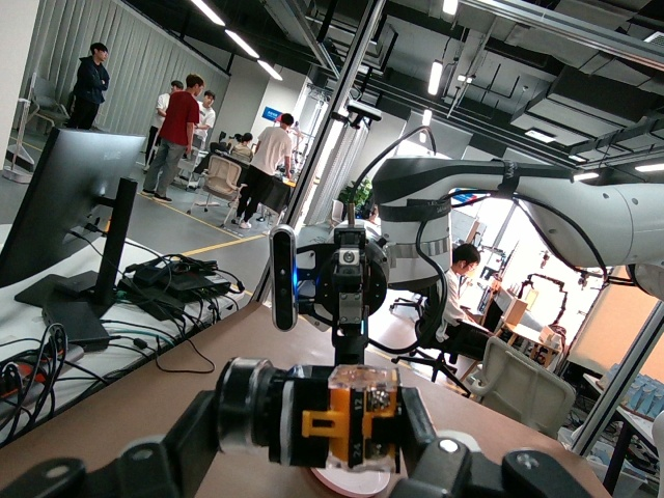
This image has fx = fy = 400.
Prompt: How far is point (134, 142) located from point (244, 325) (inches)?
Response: Looks like 24.4 inches.

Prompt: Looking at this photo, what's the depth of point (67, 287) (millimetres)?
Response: Its depth is about 1023 millimetres.

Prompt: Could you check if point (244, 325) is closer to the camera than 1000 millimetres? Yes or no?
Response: no

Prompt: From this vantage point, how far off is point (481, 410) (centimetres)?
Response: Maybe 137.2 centimetres.

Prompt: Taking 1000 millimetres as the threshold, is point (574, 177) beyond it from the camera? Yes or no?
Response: no

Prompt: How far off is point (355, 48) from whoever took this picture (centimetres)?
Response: 125.1 centimetres, roughly.

